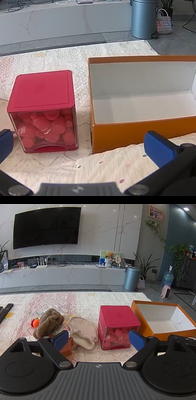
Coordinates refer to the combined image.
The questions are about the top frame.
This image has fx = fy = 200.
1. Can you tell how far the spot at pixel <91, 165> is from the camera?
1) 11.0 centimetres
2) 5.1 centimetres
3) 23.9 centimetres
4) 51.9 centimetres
3) 23.9 centimetres
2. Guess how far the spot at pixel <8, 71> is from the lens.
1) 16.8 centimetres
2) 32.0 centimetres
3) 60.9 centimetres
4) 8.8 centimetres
3) 60.9 centimetres
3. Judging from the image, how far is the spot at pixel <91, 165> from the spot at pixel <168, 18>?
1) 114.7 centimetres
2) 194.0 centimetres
2) 194.0 centimetres
